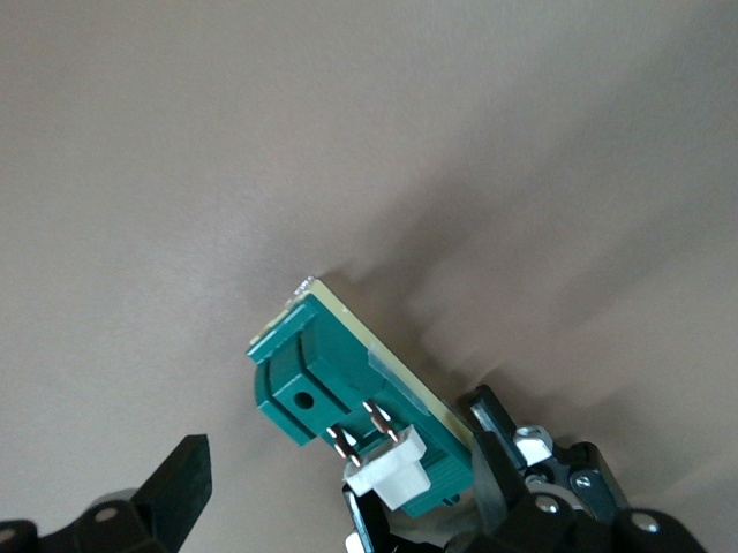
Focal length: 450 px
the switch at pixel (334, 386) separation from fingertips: 1 inch
